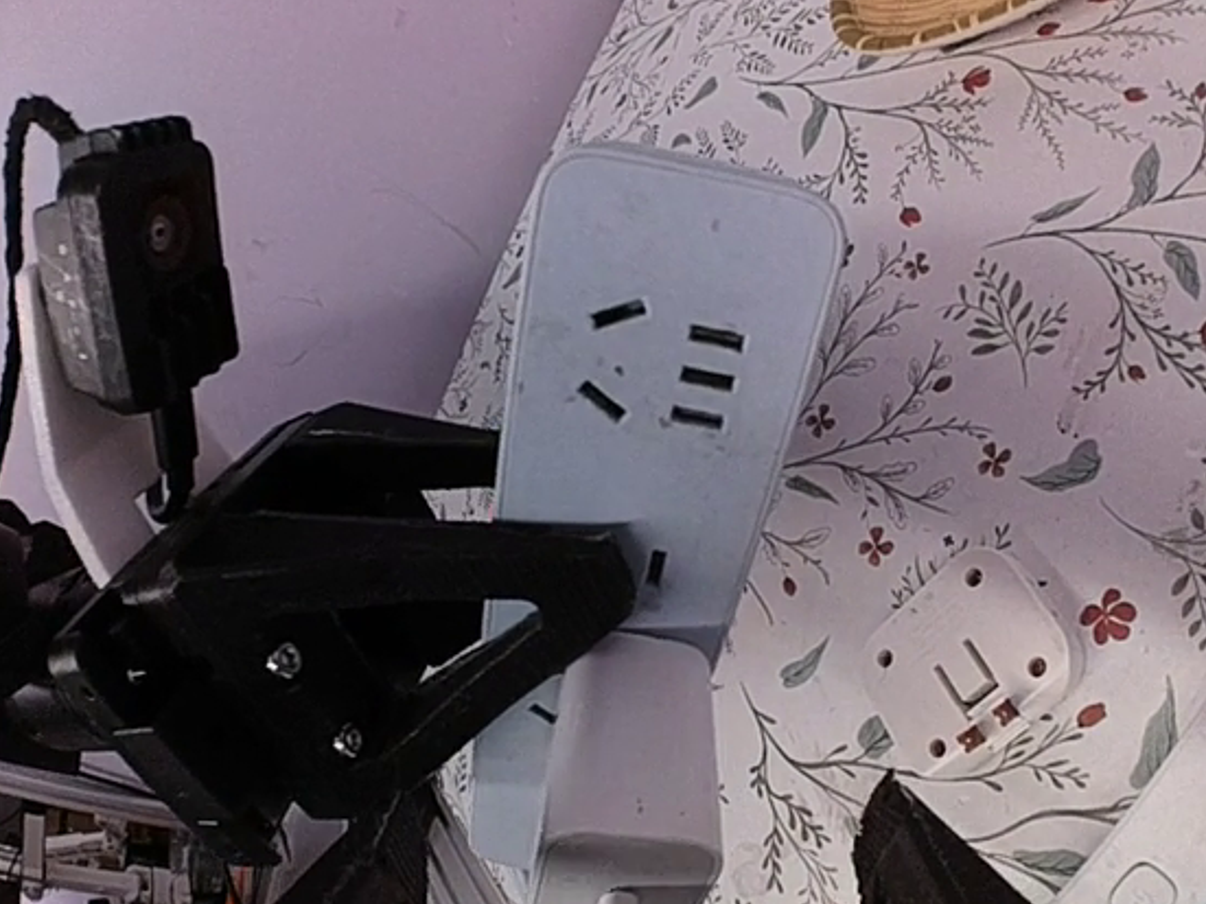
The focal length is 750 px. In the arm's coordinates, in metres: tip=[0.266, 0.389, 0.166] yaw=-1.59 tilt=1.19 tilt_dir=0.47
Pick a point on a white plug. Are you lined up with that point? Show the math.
White plug: pixel (635, 784)
Going straight down, the gripper lands at: (643, 832)
Gap right in the picture: about -0.002 m
Gap up in the picture: about 0.008 m
Picture right, in the arm's axes = (cos(yaw), sin(yaw)) = (cos(-1.59), sin(-1.59)) = (-0.019, -1.000)
Picture up, in the arm's axes = (-sin(yaw), cos(yaw)) = (1.000, -0.019)
Move = gap right * picture right + gap up * picture up = -0.002 * (-0.019, -1.000) + 0.008 * (1.000, -0.019) = (0.008, 0.002) m
Goal = tip + move = (0.266, 0.389) + (0.008, 0.002) = (0.274, 0.391) m
Distance to move = sqrt(0.008^2 + 0.002^2) = 0.008 m
Lined up (within 0.02 m)? 0.008 < 0.02, so yes
